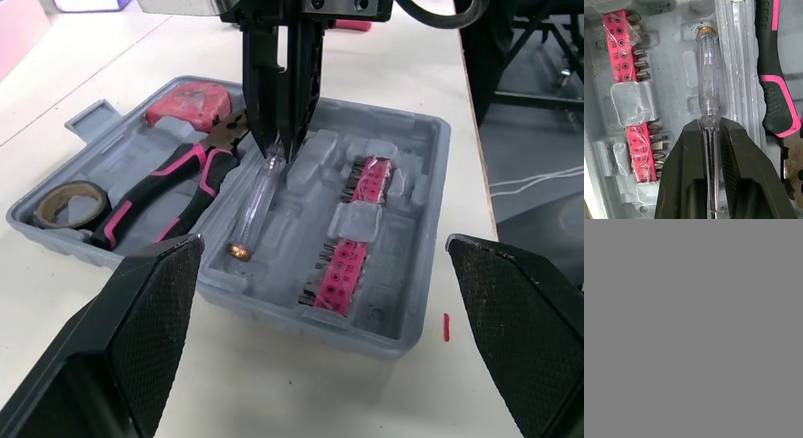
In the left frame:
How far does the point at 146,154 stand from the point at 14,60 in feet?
0.91

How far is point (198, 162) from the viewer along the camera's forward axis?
0.835ft

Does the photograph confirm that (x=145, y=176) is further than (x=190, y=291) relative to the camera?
Yes

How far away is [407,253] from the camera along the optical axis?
0.672ft

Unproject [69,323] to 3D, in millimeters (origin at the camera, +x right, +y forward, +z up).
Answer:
(-38, 61, -18)

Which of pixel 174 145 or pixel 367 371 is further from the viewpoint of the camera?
pixel 174 145

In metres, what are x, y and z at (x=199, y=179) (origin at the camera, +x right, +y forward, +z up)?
(-0.064, 0.249, 0.026)

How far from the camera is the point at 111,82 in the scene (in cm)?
36.9

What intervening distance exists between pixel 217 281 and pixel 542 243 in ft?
1.01

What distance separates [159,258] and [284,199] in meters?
0.16

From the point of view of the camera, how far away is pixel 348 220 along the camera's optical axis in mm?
212

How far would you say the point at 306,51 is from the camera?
178 millimetres

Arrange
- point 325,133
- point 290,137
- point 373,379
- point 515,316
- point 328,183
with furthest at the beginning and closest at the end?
1. point 325,133
2. point 328,183
3. point 290,137
4. point 373,379
5. point 515,316

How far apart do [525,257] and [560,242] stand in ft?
1.01

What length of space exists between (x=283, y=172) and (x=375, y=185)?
2.36 inches

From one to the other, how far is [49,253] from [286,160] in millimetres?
151

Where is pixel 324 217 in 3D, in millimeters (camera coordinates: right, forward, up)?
(20, 222, 0)

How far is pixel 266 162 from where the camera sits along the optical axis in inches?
8.78

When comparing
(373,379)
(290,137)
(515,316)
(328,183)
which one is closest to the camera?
(515,316)

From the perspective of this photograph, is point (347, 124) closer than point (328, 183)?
No

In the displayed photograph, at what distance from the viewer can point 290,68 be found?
18.3 cm

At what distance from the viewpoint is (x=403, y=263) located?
0.656 ft

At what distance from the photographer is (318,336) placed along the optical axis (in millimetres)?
166
